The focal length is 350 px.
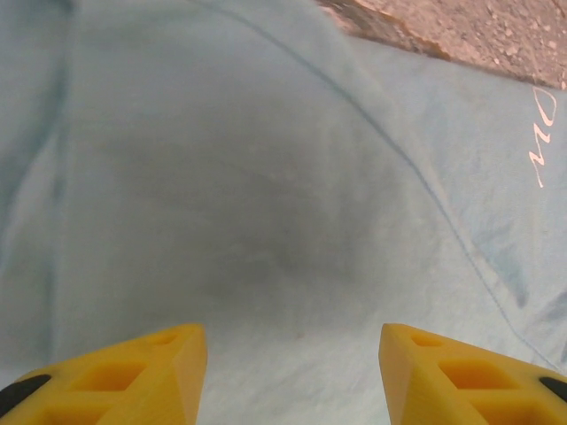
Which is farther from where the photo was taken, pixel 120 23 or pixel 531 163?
pixel 531 163

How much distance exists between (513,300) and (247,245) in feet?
0.413

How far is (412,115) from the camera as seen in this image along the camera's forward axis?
5.36 inches

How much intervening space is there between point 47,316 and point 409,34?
16.1cm

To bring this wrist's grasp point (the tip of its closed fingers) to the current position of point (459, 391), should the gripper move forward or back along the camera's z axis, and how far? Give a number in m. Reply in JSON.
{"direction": "back", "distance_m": 0.034}

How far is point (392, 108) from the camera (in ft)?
0.439

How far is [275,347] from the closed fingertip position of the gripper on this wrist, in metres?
0.041

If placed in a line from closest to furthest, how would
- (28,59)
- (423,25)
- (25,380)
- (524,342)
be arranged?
(25,380)
(28,59)
(423,25)
(524,342)

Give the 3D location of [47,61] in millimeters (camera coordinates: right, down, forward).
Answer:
(-72, -45, 103)

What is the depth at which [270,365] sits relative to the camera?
131 millimetres

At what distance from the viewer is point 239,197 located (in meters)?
0.122

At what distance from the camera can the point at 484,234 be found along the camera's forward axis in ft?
0.494

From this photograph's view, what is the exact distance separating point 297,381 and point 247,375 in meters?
0.020

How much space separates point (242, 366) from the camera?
128 mm

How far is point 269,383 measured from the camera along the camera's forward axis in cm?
13.1

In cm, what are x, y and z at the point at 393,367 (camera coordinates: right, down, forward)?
(2.5, 3.7, 8.3)

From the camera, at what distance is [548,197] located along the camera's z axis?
0.520ft

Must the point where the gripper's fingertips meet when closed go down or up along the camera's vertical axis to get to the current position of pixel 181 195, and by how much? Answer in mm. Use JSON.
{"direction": "up", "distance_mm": 41}

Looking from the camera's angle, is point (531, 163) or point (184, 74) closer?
point (184, 74)

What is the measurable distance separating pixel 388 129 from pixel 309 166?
0.035 metres

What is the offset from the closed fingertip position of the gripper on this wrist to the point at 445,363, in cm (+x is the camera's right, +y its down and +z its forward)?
(3.1, -0.5, -2.3)

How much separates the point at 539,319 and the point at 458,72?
0.120 m

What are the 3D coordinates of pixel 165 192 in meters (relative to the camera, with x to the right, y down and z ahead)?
(-0.041, -0.007, 0.115)

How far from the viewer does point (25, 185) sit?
0.104 metres

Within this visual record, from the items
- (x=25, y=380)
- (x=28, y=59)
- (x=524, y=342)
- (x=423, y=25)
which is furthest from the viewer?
(x=524, y=342)

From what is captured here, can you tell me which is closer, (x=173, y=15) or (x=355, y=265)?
(x=173, y=15)

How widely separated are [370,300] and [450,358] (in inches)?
2.70
